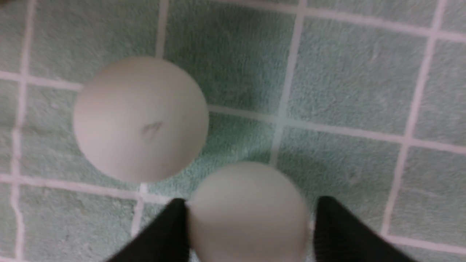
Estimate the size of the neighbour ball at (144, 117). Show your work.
Actual span ≈ 3.9 cm
Edges: (93, 165), (190, 76)
Span in pixels = √((190 − 93)² + (165 − 76)²) = 132 px
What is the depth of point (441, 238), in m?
0.13
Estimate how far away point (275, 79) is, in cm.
12.3
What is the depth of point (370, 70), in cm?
12.1
